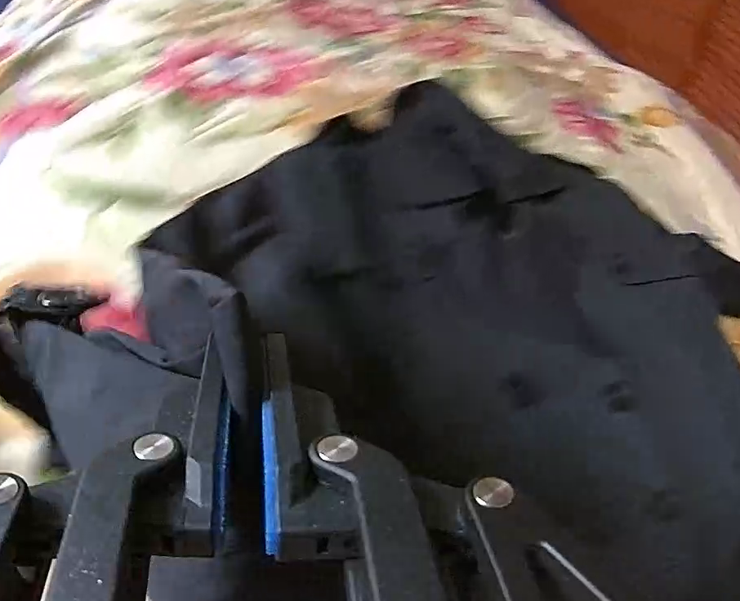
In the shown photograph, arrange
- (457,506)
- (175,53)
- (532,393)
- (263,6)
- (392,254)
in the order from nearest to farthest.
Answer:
(457,506)
(532,393)
(392,254)
(175,53)
(263,6)

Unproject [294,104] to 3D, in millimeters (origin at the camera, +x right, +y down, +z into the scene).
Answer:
(-72, -198, 483)

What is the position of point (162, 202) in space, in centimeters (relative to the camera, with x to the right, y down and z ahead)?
(-15.0, -7.0, 34.0)

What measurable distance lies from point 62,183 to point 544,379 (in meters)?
0.374

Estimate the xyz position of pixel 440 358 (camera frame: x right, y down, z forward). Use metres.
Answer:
(0.044, 0.036, 0.307)

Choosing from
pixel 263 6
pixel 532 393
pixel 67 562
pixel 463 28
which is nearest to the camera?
pixel 67 562

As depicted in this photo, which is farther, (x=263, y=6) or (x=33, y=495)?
(x=263, y=6)

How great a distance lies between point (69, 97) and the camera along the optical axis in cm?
40.3

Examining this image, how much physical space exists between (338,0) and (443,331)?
76.3 cm

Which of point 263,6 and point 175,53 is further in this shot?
point 263,6

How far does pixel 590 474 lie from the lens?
0.912ft

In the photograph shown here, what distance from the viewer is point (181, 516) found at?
2.63 inches

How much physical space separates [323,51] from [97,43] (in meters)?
0.296

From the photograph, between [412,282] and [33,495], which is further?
[412,282]

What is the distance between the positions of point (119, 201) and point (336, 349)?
19.5cm

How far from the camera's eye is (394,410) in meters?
0.275

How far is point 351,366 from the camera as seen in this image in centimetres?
27.8

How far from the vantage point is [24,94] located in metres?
0.391

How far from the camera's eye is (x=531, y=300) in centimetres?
36.1

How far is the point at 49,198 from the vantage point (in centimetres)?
31.1

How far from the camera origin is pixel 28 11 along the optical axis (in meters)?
0.512

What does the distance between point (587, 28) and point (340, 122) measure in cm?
118.5

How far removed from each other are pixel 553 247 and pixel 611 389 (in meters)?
0.134
